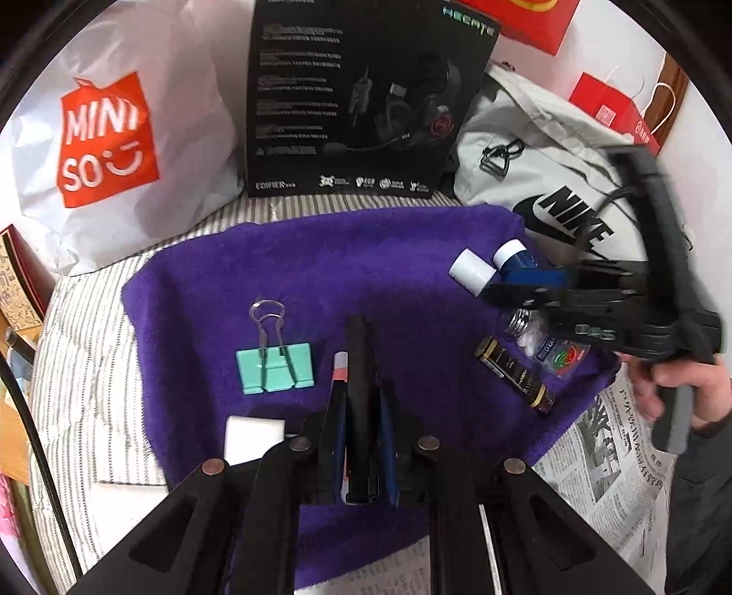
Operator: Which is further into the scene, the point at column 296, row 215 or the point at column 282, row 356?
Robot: The point at column 296, row 215 sits farther back.
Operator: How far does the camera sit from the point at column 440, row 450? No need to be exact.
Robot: It's about 74 mm away.
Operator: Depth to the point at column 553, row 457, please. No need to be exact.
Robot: Its depth is about 161 mm.
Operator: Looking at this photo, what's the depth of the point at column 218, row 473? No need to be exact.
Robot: It's about 62 mm away.
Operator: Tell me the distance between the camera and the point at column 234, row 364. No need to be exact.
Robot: Maybe 157 mm.
